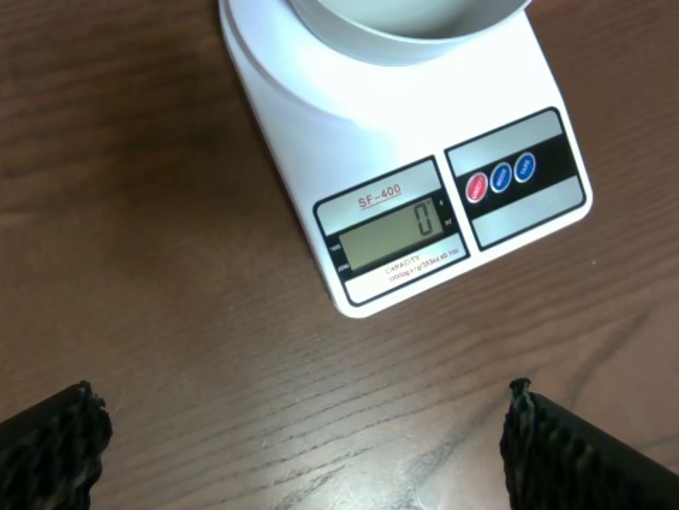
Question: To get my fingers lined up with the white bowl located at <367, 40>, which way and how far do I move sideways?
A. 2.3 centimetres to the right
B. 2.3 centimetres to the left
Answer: A

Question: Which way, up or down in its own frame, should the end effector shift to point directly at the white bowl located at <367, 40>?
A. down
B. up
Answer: B

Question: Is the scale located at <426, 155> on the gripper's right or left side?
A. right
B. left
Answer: A

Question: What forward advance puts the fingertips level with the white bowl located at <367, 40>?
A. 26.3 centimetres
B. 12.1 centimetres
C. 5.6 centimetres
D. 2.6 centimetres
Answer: B

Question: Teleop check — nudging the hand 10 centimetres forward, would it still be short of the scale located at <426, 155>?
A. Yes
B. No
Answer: A

